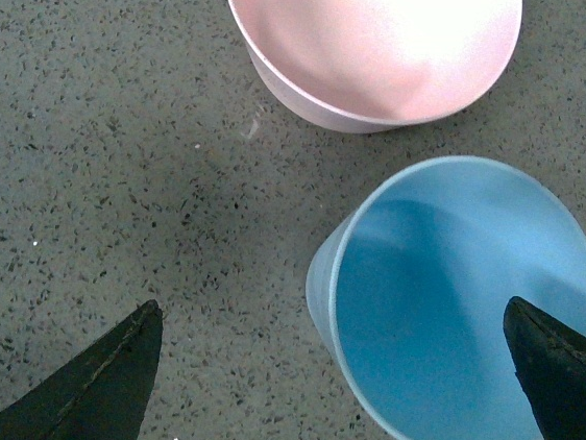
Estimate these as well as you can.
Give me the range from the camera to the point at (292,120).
Seen from the camera, the point at (292,120) lies at a depth of 7.2 inches.

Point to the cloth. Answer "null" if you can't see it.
null

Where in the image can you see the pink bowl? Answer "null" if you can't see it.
(381,35)

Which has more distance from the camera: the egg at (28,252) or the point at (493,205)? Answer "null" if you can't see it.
null

